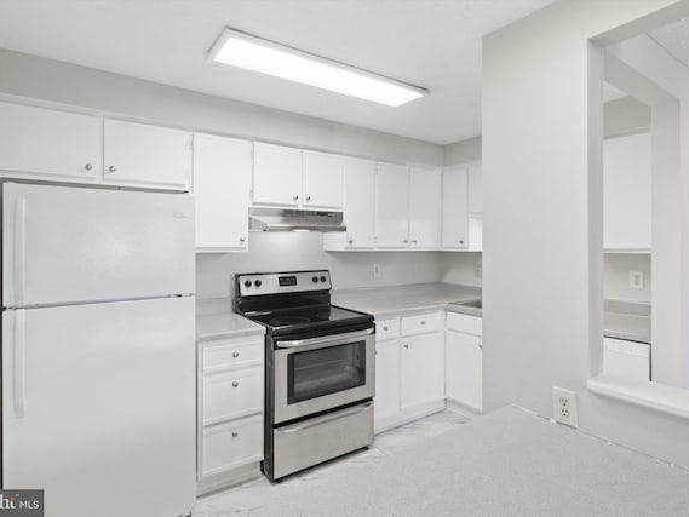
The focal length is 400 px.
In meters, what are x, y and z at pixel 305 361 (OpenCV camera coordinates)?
(-0.24, 0.65, 2.52)

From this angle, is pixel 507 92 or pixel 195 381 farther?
pixel 195 381

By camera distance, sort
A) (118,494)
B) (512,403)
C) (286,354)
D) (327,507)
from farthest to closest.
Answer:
1. (286,354)
2. (118,494)
3. (512,403)
4. (327,507)

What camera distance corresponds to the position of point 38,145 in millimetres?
2037

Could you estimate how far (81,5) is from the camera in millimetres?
1635

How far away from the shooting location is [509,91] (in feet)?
5.22

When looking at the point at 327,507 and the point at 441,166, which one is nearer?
the point at 327,507

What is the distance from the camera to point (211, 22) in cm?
173

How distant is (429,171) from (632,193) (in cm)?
164

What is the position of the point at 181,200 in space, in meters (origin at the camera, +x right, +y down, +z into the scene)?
(-0.84, -0.30, 2.05)

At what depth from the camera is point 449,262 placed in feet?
13.7

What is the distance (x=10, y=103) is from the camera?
1.99 m

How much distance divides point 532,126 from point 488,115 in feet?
0.73

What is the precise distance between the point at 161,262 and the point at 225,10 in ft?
3.85

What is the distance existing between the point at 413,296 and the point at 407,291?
0.08m

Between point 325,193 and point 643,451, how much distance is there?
2406mm

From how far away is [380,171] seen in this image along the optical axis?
3394 mm

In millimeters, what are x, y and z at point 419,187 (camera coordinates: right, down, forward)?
(690, -657, 3663)

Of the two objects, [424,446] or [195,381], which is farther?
[195,381]

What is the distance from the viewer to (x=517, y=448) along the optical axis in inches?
44.5

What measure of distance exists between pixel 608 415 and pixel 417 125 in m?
2.55

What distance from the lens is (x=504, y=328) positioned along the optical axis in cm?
161

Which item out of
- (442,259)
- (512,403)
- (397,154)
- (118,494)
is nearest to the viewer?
(512,403)
